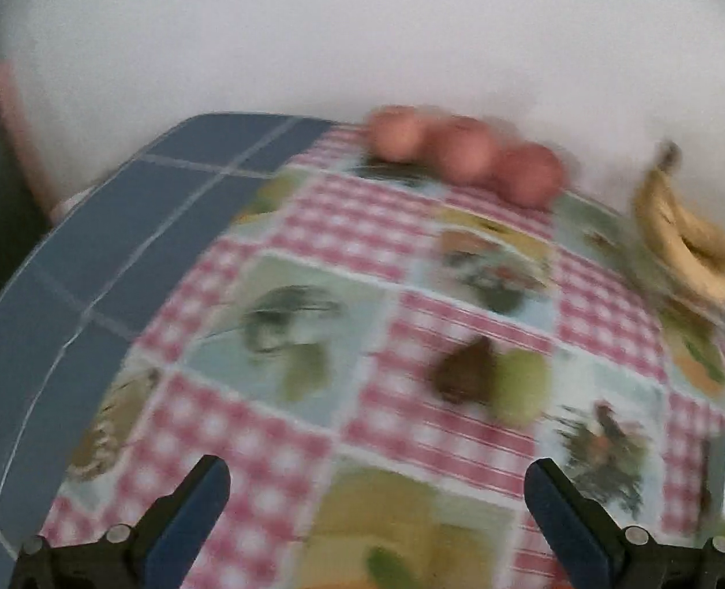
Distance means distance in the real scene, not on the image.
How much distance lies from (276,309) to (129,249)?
0.618 feet

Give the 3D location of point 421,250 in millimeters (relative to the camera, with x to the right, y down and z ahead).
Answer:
(49, -38, 296)

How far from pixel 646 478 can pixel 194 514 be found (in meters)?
0.288

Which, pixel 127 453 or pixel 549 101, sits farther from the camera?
pixel 549 101

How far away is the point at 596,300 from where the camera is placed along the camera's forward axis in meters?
0.273

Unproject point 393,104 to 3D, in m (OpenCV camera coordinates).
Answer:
(0.039, -0.261, 0.432)

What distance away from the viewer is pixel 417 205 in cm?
33.9

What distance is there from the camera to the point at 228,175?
0.379 meters

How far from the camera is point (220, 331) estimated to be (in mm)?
245

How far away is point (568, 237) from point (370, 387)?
277 millimetres

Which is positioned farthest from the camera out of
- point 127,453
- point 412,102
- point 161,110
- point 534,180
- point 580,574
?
point 161,110

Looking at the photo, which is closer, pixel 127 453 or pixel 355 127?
pixel 127 453

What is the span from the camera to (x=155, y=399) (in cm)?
20.7

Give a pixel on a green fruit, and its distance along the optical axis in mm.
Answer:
(521, 379), 190 mm

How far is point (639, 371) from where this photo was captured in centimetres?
22.7

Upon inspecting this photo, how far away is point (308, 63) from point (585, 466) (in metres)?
0.556

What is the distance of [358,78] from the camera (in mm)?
421

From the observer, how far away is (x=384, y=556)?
15.4cm
